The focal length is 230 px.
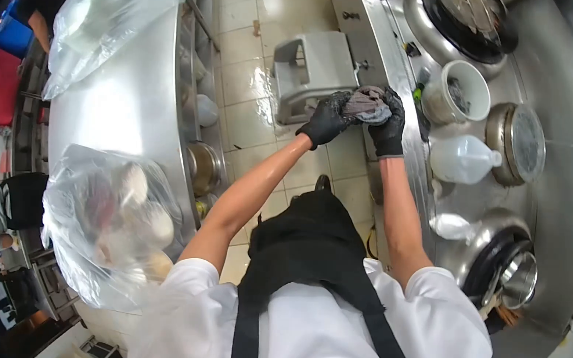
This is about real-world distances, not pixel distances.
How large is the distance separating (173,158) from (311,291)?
1.612 ft

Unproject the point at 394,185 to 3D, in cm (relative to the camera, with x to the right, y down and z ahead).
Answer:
(23.0, 1.3, 44.2)

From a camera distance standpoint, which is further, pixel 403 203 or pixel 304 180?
pixel 304 180

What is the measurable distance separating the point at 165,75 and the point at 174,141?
218mm

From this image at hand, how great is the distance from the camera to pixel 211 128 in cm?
121.1

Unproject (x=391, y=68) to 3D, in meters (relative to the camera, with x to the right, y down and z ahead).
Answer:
(0.337, -0.364, 0.615)

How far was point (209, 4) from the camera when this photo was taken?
4.154ft

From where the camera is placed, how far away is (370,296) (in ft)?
0.86

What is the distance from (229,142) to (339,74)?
2.748ft

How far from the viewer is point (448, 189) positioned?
2.248 ft

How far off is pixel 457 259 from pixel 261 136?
1.42m

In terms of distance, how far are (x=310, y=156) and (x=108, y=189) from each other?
1.16m

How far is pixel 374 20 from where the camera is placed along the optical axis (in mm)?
607

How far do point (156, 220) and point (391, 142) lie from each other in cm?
56.2

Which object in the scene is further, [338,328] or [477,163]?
[477,163]

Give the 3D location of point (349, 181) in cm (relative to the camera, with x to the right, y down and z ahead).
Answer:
(39.6, 1.3, 138.6)

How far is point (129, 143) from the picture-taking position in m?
0.57

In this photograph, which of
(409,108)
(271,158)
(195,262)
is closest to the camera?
(195,262)

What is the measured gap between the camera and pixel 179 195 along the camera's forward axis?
0.57 meters

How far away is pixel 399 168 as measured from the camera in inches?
17.45

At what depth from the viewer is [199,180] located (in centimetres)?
84.4

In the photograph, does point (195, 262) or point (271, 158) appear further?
point (271, 158)

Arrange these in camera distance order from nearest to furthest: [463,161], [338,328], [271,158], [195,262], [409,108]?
[338,328] < [195,262] < [271,158] < [463,161] < [409,108]
